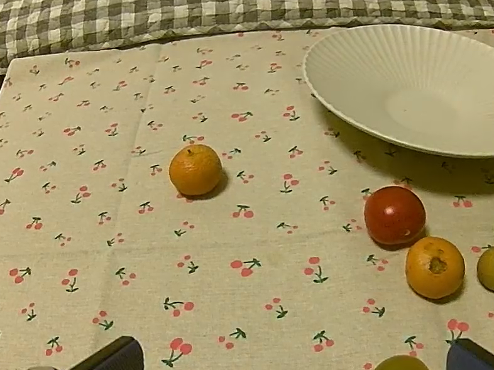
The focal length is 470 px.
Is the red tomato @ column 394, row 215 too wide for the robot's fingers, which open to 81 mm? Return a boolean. false
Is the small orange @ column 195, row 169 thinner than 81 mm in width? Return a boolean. true
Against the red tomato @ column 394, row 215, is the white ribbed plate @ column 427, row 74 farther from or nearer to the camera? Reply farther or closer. farther
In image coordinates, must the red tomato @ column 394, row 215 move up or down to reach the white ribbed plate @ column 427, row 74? up
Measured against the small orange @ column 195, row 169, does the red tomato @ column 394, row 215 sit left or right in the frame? right
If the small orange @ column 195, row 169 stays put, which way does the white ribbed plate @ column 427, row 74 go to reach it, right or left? left
